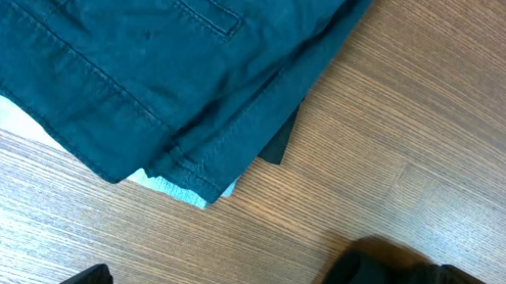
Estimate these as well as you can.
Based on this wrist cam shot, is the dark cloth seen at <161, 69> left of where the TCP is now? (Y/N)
Y
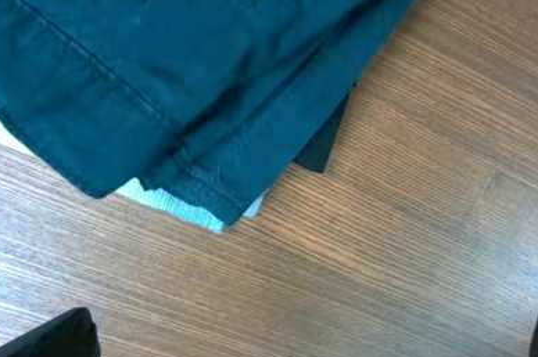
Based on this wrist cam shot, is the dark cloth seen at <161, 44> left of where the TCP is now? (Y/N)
Y
